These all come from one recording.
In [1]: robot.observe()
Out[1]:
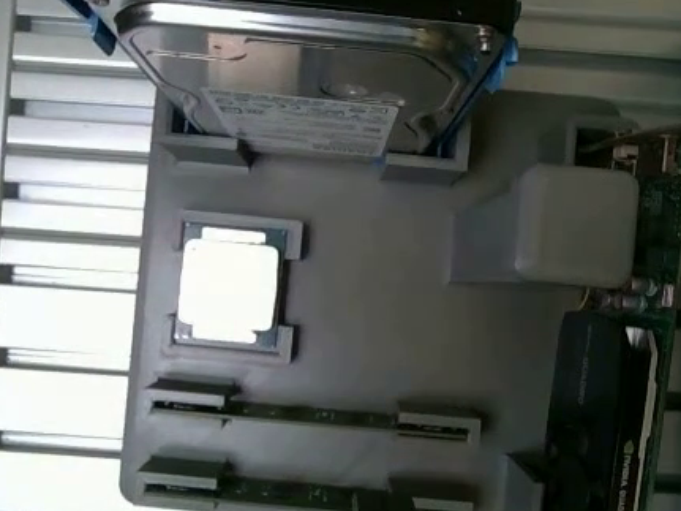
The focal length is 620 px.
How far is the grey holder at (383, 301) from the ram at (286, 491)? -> 9.6cm
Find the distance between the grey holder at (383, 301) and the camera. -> 28.8cm
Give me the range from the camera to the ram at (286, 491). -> 27.4cm
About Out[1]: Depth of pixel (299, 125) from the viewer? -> 22.6cm
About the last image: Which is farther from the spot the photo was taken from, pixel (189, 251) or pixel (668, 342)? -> Pixel (189, 251)
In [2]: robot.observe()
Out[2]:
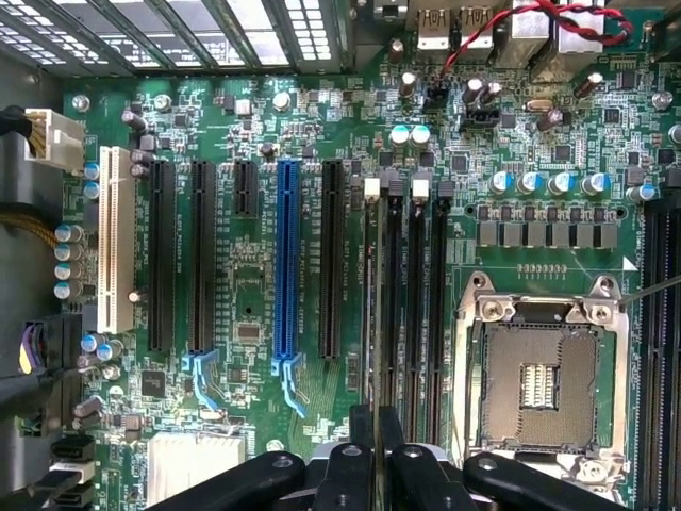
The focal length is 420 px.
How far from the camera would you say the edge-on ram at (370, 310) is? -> 19.5cm
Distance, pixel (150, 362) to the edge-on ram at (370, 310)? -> 11.2cm
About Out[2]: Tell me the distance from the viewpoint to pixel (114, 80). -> 20.5cm
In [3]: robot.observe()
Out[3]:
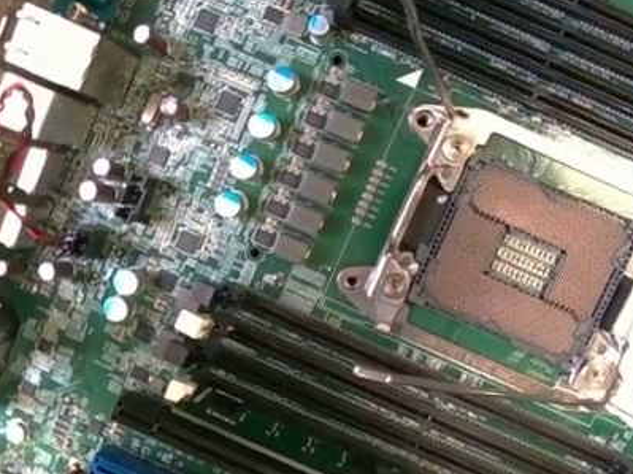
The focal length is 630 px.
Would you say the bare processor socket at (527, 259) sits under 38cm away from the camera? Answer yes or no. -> Yes
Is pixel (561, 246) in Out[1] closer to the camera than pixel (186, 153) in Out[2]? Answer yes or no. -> Yes
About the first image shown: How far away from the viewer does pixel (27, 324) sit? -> 29.4cm
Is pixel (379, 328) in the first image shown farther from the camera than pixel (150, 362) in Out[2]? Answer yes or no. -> Yes
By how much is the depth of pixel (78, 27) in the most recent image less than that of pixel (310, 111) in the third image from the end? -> 2.8cm
